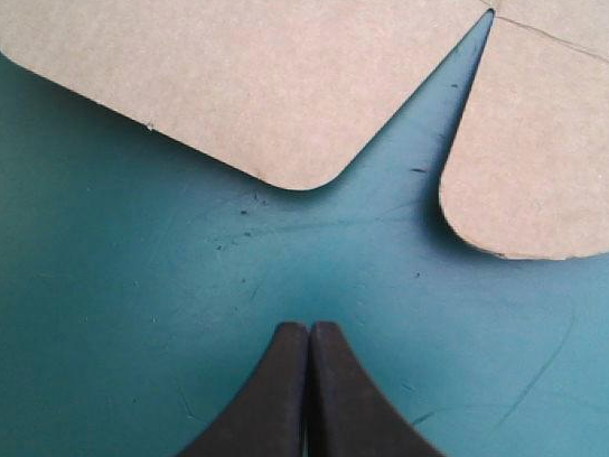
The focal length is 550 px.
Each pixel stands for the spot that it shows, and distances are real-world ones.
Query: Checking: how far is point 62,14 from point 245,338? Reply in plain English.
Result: Around 13.0 cm.
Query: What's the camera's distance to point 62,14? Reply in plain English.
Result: Maybe 19.1 cm.
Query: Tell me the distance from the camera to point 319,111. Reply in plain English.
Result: The depth is 18.9 cm.
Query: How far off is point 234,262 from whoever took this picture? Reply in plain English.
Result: Roughly 20.1 cm.
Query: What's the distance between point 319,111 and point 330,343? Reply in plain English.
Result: About 10.3 cm apart.
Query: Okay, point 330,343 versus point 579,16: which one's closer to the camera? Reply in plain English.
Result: Going with point 330,343.
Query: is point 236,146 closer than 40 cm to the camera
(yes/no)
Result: yes
